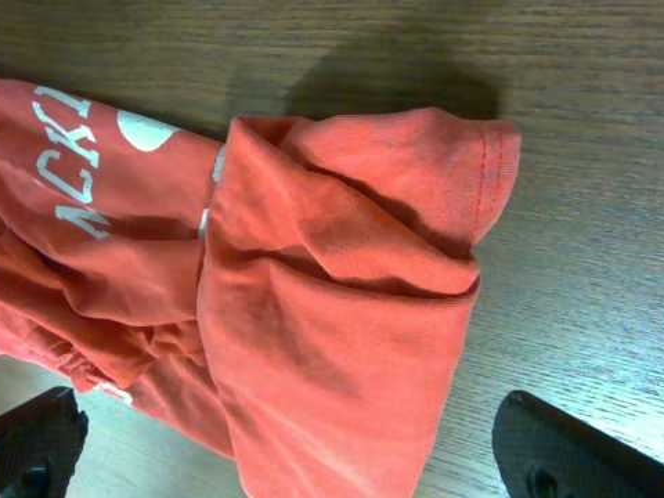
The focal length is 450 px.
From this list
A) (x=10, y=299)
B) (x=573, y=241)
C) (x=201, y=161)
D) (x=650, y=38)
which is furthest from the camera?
(x=10, y=299)

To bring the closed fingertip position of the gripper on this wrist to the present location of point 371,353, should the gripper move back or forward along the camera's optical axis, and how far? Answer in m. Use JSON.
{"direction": "forward", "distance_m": 0.073}

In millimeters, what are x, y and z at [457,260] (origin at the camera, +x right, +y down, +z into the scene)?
(41, 4, 153)

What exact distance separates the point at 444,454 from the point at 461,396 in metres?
0.035

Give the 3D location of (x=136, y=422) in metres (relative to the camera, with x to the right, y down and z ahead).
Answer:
(-0.138, 0.122, 0.303)

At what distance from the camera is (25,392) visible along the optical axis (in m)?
0.345

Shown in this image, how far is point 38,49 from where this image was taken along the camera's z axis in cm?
23.1

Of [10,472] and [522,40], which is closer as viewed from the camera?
[10,472]

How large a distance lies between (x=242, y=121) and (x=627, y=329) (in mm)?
166

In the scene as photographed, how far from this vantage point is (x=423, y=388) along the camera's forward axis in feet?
0.544

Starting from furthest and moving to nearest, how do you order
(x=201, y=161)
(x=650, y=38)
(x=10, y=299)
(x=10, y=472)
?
(x=10, y=299)
(x=201, y=161)
(x=650, y=38)
(x=10, y=472)

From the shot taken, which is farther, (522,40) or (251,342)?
(251,342)

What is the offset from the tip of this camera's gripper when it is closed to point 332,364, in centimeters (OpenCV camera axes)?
(1.0, 1.0, 8.0)

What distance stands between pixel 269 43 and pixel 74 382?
222 mm

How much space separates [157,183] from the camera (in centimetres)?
22.2

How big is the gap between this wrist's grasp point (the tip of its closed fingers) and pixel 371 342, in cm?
7.6

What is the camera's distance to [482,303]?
0.632ft

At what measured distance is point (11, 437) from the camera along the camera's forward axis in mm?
67

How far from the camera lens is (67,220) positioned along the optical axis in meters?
0.243

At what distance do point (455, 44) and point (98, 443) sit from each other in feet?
1.168

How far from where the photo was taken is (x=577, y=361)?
188 millimetres

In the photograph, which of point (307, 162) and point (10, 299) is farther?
point (10, 299)

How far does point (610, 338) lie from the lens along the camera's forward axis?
0.181 m

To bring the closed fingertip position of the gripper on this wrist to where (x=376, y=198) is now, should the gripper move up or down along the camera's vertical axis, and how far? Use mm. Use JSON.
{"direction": "up", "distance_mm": 53}

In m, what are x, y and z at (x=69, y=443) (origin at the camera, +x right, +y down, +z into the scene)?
(-0.053, 0.040, 0.086)

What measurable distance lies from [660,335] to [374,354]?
10.4 cm

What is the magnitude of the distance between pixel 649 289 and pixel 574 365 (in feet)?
0.131
